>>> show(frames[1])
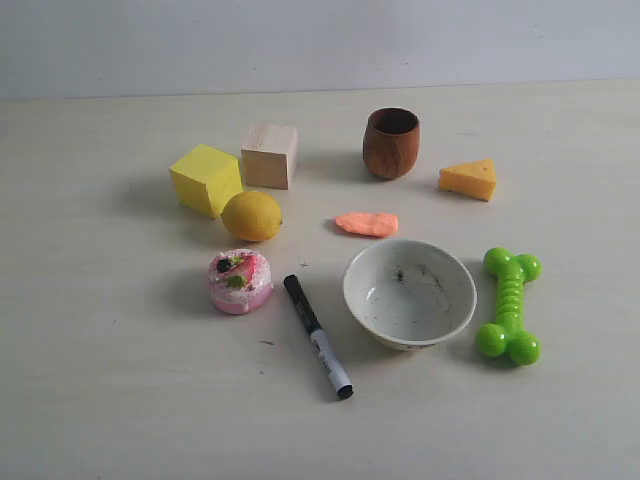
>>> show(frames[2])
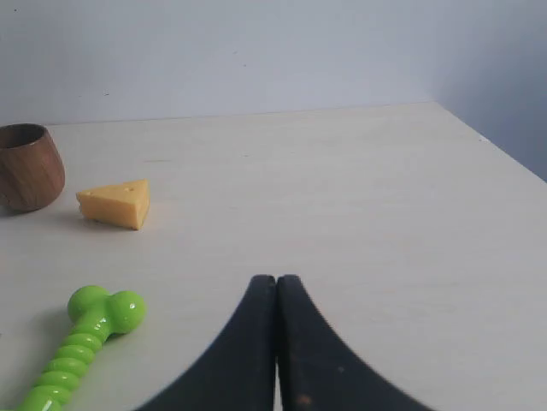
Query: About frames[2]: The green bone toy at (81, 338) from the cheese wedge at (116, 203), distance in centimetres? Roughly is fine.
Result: The segment joining the green bone toy at (81, 338) and the cheese wedge at (116, 203) has a length of 16 cm.
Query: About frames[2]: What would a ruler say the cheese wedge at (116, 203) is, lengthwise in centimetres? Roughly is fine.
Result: The longest side of the cheese wedge at (116, 203) is approximately 7 cm.
